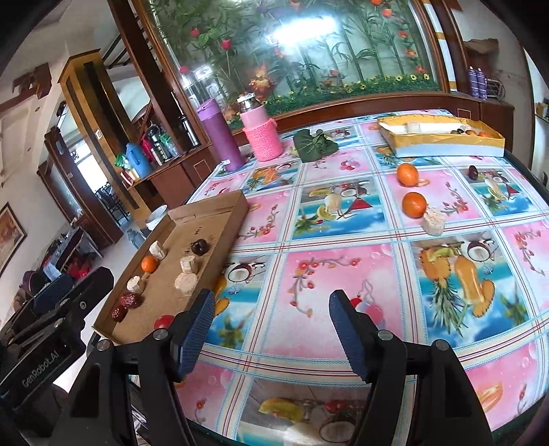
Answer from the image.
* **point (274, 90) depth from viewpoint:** 46in
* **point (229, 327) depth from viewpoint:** 8in
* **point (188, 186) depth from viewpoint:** 61in
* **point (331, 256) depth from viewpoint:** 9in
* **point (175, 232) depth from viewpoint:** 16in
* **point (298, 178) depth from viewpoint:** 16in
